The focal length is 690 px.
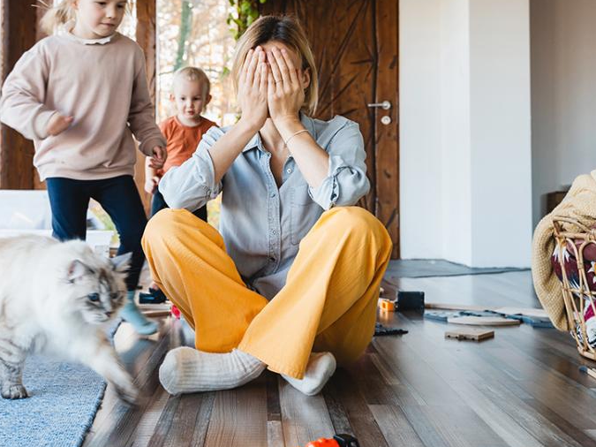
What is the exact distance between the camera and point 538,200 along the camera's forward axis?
186 inches

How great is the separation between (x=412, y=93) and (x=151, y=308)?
115 inches

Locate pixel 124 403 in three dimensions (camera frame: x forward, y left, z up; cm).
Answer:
(132, 34, -35)

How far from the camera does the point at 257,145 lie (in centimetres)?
162

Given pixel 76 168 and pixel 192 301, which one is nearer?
pixel 192 301

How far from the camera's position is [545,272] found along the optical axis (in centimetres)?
187

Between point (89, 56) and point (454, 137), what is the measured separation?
2.91 m

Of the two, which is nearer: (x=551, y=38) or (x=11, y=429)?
(x=11, y=429)

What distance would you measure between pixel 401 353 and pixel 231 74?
857mm

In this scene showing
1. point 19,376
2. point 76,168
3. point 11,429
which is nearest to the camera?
point 11,429

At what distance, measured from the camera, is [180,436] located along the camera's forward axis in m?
1.14

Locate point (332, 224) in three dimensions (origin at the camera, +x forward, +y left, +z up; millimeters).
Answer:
(1361, -67, -2)

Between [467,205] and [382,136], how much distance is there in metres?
0.87

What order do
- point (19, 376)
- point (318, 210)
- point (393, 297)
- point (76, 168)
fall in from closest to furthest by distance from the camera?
point (19, 376) < point (318, 210) < point (76, 168) < point (393, 297)

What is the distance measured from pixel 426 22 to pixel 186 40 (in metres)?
1.68

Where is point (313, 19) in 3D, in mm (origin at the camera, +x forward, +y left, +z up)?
(4783, -110, 1420)

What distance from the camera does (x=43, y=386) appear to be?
1.45 meters

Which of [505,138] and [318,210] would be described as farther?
[505,138]

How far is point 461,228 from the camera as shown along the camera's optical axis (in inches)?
176

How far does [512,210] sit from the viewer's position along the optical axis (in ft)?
13.9

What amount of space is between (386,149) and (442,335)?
2867 millimetres

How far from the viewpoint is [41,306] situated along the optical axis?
4.19ft

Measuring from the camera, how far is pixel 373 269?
1394mm
